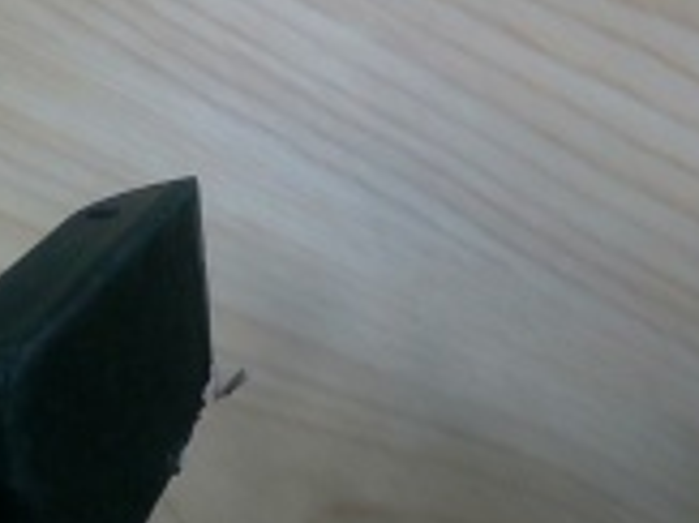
### In three-dimensional space, how far apart are point <503, 156> and point <688, 169>? Report lengths in centimetres. A rough figure will do.
That's roughly 3 cm.

### Given 10 cm, is point <503, 156> nearer the camera than that? Return a boolean.
False

### So how far is point <293, 100> from point <169, 113>? Report lengths in centimetres. A rough figure will do.
2 cm or so.

### Could you estimate how far point <306, 27> is from the camera? Report lengths in centimetres. A rough figure will do.
Its depth is about 16 cm.

### Camera-to-point <169, 113> range? Report lengths in centimetres. A rough figure will do.
Looks like 15 cm.

### Could you check if point <293, 100> is closer to the camera than 9 cm? Return a boolean.
False

